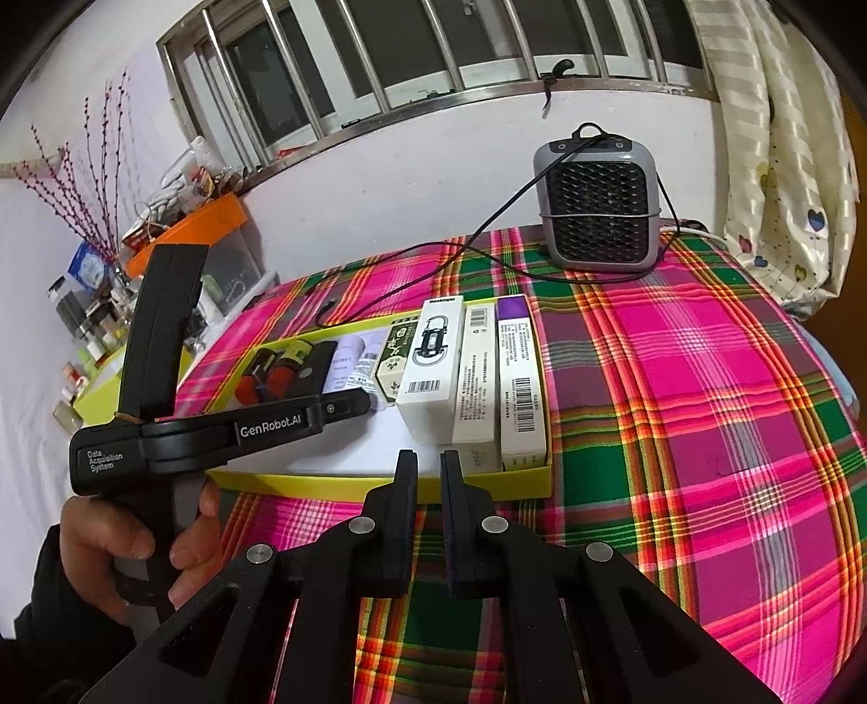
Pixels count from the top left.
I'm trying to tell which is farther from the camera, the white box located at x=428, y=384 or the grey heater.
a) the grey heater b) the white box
a
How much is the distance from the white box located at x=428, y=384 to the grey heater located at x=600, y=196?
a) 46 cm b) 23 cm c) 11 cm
b
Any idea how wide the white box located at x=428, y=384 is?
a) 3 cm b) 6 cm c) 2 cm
a
